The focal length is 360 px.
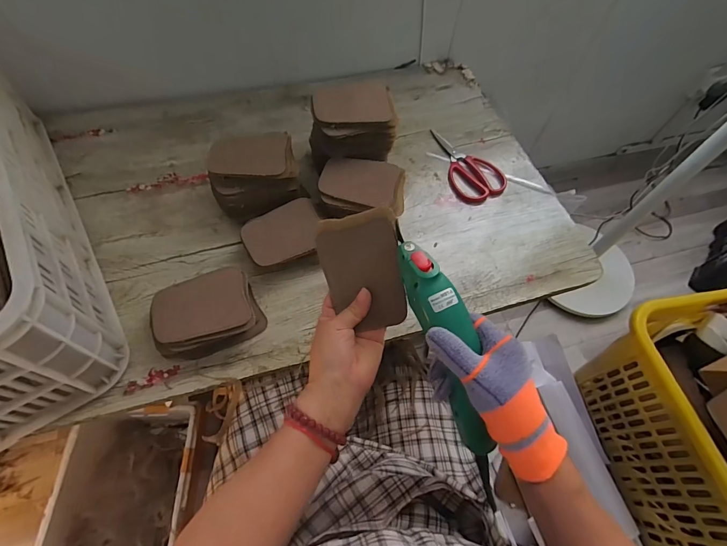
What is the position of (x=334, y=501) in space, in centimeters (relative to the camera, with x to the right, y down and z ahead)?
(-3.0, 23.6, 37.6)

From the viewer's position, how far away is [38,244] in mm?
416

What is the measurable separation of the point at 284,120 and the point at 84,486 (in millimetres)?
912

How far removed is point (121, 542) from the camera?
0.727m

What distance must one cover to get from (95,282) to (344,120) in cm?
44.2

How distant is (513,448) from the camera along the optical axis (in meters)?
0.302

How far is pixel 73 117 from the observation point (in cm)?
74.2

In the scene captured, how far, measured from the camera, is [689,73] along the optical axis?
125.8cm

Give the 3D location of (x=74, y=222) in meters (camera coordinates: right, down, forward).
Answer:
(-0.472, -0.083, 0.593)

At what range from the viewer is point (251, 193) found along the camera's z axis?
565mm

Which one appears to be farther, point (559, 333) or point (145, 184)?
point (559, 333)

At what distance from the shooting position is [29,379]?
14.75 inches

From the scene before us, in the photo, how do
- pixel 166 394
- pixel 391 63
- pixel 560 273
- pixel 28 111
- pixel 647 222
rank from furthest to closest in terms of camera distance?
pixel 647 222 → pixel 391 63 → pixel 28 111 → pixel 560 273 → pixel 166 394

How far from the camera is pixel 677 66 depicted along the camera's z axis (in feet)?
4.158

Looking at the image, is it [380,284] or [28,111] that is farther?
[28,111]

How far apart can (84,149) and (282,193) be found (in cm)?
43.3

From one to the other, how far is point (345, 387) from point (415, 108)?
65.3 centimetres

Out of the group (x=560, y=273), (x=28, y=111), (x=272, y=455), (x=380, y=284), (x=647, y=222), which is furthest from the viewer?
(x=647, y=222)

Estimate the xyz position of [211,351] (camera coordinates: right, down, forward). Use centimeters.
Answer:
(-20.9, 10.8, 50.1)

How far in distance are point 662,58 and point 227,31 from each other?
4.790ft

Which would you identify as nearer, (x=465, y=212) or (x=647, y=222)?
(x=465, y=212)

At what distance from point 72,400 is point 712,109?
1.945 m

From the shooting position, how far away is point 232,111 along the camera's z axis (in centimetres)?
76.0
